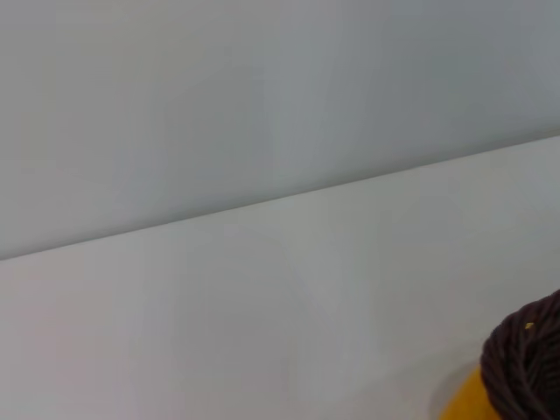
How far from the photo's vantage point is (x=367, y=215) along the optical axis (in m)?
0.458

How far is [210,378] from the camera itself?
0.363m

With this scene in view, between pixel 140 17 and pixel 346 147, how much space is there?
0.214 meters

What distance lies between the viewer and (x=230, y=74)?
424mm

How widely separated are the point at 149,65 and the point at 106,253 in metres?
0.173

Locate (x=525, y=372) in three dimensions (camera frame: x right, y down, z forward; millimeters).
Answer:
(94, 60, 202)

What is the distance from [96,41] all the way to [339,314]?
0.263 m

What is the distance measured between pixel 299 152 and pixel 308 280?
13.2cm

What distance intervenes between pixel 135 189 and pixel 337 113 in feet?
0.634

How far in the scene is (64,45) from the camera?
1.265 ft

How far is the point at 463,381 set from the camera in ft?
1.089

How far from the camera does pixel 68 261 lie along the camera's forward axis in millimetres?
477

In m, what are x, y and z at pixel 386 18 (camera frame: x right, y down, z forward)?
(0.087, -0.151, 0.419)

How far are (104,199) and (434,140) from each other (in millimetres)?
312

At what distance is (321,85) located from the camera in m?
0.447

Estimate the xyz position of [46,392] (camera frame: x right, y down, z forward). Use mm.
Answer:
(-159, 126, 376)

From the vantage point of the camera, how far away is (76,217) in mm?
491

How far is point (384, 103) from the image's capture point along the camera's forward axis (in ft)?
1.548
